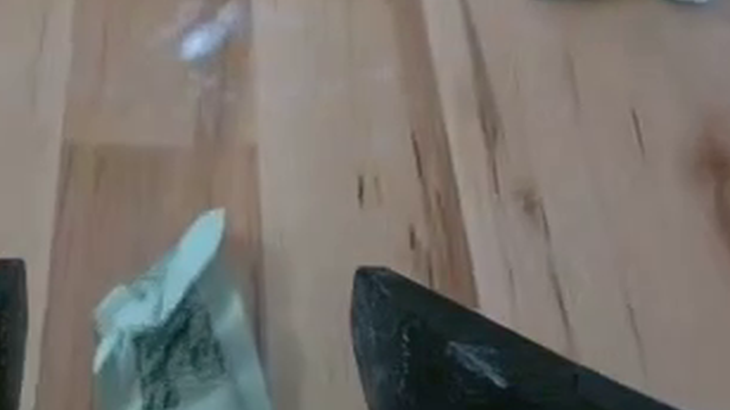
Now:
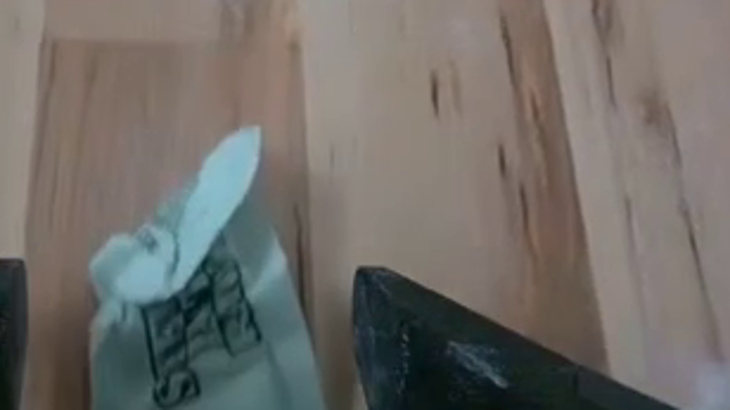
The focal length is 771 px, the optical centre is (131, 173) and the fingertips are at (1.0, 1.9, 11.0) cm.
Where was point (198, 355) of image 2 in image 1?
[176, 377]
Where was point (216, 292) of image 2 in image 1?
[190, 330]
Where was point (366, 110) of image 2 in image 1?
[307, 199]
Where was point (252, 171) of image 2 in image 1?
[218, 240]
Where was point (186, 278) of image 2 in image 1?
[166, 318]
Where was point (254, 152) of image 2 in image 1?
[220, 226]
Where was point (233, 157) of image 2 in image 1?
[204, 230]
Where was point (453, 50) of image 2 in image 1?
[375, 155]
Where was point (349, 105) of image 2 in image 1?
[294, 195]
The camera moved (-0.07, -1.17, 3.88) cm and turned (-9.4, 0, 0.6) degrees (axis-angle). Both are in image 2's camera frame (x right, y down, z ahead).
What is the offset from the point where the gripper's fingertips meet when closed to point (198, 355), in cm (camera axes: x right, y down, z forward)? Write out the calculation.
Same point in image 1: (176, 377)
Lens distortion: small
Without the rotation = (176, 377) rotated by (9.4, 0, -0.6) degrees = (176, 246)
Parallax in y = 246 - 355 = -109 px
Pixels from centre = 246 - 173 = 73 px
Depth = (focal length × move down - pixels from centre × move ahead) / parallax = (771 × (-1.17) - 73 × 3.88) / (-109) = (-902.07 - 283.24) / (-109) = -1185.31 / (-109) = 10.9 cm
Right of the camera = (x - centre x) × depth / focal length = (198 - 131) × 10.9 / 771 = 0.9 cm
Down from the camera = (y - centre y) × depth / focal length = (355 - 173) × 10.9 / 771 = 2.6 cm
Offset = (right, down, depth) - fingertips = (0.9, 2.6, 10.9) - (1.0, 1.9, 11.0) = (-0.1, 0.7, -0.1) cm
If I closed now, would that point be between the fingertips? yes
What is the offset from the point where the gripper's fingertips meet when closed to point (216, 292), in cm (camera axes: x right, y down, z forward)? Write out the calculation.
Same point in image 1: (190, 330)
Lens distortion: small
Without the rotation = (190, 330) rotated by (9.4, 0, -0.6) degrees = (190, 201)
Parallax in y = 201 - 292 = -91 px
Pixels from centre = 201 - 173 = 28 px
Depth = (focal length × move down - pixels from centre × move ahead) / parallax = (771 × (-1.17) - 28 × 3.88) / (-91) = (-902.07 - 108.64) / (-91) = -1010.71 / (-91) = 11.1 cm
Right of the camera = (x - centre x) × depth / focal length = (216 - 131) × 11.1 / 771 = 1.2 cm
Down from the camera = (y - centre y) × depth / focal length = (292 - 173) × 11.1 / 771 = 1.7 cm
Offset = (right, down, depth) - fingertips = (1.2, 1.7, 11.1) - (1.0, 1.9, 11.0) = (0.2, -0.2, 0.1) cm
If I closed now, would that point be between the fingertips? yes
